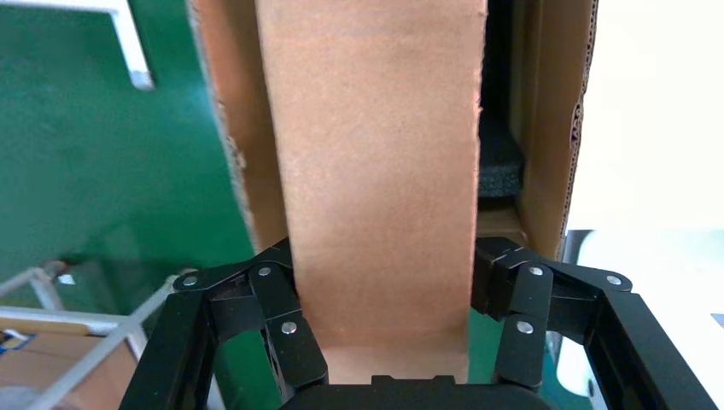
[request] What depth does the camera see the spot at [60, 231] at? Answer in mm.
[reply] 1325 mm
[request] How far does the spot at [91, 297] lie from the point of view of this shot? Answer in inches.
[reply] 58.5 in
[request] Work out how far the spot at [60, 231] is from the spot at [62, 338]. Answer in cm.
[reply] 48.1 cm
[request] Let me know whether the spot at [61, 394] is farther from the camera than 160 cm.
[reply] No
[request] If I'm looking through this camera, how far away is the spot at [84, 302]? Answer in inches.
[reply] 59.6 in
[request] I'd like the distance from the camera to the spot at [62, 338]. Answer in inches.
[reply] 40.4 in
